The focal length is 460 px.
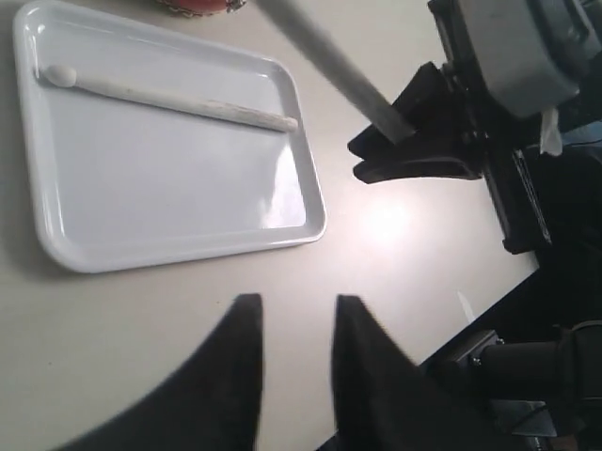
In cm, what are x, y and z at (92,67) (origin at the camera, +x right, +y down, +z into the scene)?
(-15.2, -10.1, 34.5)

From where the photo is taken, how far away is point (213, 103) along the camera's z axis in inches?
15.91

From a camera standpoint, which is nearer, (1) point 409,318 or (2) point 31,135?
(2) point 31,135

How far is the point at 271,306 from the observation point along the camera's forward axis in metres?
0.106

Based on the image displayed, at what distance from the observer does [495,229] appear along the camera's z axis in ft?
2.396

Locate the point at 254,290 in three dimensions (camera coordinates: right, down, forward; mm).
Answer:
(-37, 72, 388)

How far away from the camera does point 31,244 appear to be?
0.939 feet

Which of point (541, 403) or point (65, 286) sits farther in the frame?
point (541, 403)

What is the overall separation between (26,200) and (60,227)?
0.026 metres

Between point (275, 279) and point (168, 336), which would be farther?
point (275, 279)

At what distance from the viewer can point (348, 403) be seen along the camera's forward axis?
7.0cm

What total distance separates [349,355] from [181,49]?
371 mm

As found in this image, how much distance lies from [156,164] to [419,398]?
0.319 meters

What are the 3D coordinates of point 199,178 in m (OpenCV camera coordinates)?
(-0.082, -0.021, 0.381)

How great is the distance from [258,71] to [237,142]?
88mm

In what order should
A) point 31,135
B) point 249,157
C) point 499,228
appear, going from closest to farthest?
point 31,135 < point 249,157 < point 499,228

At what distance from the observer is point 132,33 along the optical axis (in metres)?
0.372

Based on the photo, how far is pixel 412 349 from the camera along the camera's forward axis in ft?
1.661

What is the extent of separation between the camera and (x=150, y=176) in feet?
1.152

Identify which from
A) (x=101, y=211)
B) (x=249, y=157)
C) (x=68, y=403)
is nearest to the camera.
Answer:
(x=68, y=403)

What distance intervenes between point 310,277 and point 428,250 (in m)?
0.213

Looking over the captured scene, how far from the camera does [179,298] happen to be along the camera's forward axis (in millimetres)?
340

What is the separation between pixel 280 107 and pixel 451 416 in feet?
1.402
